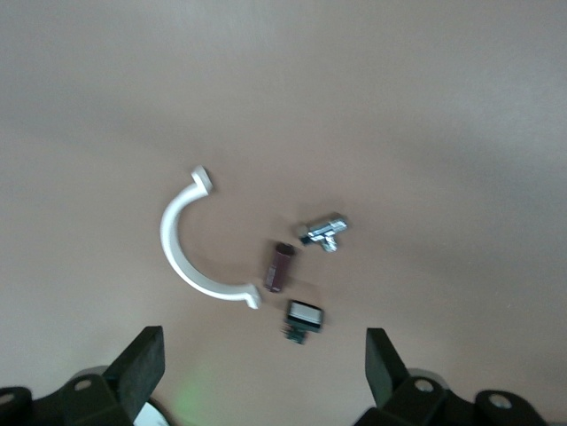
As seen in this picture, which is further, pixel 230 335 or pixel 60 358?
pixel 60 358

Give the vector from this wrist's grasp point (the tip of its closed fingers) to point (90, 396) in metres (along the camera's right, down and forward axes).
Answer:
(-0.048, -0.009, -0.064)

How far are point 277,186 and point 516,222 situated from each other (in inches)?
11.30

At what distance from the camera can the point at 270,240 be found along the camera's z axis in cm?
44.9

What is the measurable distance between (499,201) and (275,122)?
276 millimetres

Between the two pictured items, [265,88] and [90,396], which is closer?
[90,396]

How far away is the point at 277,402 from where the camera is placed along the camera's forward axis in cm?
56.0

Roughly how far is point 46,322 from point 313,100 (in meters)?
0.54

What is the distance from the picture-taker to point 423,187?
0.40 meters

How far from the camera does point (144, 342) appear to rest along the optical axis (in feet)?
0.44

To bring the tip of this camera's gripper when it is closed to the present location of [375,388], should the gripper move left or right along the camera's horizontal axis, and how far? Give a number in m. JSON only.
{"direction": "right", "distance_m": 0.045}

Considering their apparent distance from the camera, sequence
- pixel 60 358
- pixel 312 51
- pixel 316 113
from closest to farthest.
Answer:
pixel 312 51, pixel 316 113, pixel 60 358

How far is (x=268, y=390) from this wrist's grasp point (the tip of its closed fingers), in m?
0.45

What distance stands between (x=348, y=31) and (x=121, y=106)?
0.27 meters

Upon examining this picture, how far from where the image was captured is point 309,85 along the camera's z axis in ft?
1.22

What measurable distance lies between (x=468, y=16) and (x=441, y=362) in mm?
441

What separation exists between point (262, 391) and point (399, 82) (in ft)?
1.61

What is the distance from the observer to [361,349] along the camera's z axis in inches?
19.67

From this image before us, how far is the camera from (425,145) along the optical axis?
15.08 inches

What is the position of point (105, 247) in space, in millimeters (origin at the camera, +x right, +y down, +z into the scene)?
(-255, 43, 482)

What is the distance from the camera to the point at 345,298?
47.0cm

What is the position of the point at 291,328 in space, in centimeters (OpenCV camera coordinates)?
(0.7, 15.7, 48.1)

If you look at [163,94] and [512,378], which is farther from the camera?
[512,378]

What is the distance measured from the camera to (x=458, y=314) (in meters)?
0.46

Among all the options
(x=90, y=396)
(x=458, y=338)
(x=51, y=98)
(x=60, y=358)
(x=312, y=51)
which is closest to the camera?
(x=90, y=396)

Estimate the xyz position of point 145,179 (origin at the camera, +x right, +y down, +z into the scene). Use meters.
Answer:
(-0.179, -0.047, 0.436)

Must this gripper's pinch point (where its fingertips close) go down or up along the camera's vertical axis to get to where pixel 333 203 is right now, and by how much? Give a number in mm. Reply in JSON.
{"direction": "up", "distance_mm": 78}
